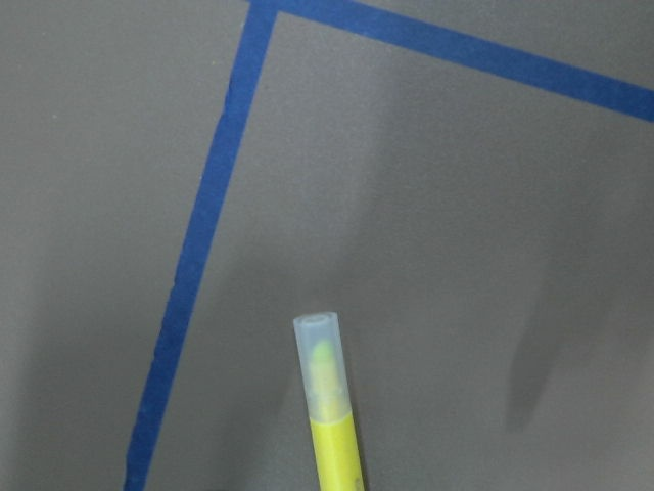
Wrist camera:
Q: How far from point (x=123, y=284) is point (x=366, y=223)? Report lengths in cm.
A: 9.3 cm.
Q: Give the depth of point (x=27, y=167) relative to the camera. Report lengths in cm.
A: 17.3 cm.
Q: Along the viewing direction, how far away is point (x=81, y=112)? Report lengths in cm.
A: 17.0 cm.
Q: Tell me the distance from the viewpoint to point (x=489, y=92). Report lengths in cm.
A: 16.0 cm.
Q: Find the distance between point (x=251, y=202) and the camera. Report lengths in cm.
A: 16.9 cm.
Q: Find the distance between point (x=123, y=284) and the camera. Report lengths in cm.
A: 17.5 cm.
